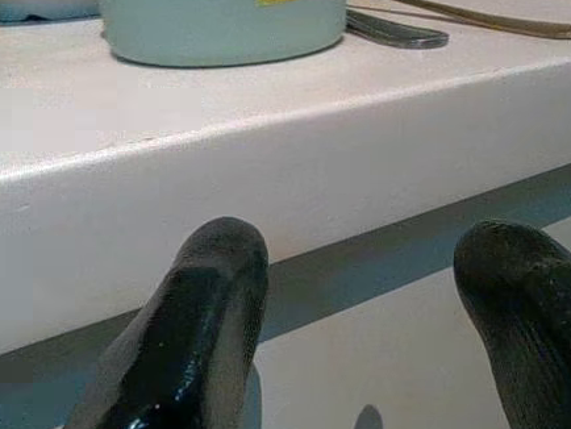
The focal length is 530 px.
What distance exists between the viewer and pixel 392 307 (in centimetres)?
18.5

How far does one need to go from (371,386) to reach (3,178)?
15.1cm

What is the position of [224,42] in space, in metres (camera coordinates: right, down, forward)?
(-0.017, -0.049, 0.154)

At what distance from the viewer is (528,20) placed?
19.0cm

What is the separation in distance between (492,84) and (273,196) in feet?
0.23

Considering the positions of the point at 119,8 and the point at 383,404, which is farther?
the point at 383,404

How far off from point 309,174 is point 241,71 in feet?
0.16

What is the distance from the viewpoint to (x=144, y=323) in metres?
0.07

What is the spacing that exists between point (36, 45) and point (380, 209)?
0.514 feet

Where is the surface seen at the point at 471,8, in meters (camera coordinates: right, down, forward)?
(0.087, -0.096, 0.240)

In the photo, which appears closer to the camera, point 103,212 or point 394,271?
point 103,212

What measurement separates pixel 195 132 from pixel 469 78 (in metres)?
0.07

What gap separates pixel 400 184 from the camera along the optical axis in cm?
13.9

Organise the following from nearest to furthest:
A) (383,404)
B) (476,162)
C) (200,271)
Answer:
(200,271)
(476,162)
(383,404)

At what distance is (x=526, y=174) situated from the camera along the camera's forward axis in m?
0.16

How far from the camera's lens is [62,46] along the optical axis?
0.682ft

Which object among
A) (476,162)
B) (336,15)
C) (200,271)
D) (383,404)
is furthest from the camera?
(383,404)

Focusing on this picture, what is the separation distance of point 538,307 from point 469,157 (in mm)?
84

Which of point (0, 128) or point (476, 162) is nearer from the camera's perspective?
point (0, 128)

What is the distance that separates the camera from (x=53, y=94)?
0.488ft

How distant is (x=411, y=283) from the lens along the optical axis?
7.24 inches

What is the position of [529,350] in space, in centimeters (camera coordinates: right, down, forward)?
(3.4, 1.9, 7.1)

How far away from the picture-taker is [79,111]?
13.2 centimetres
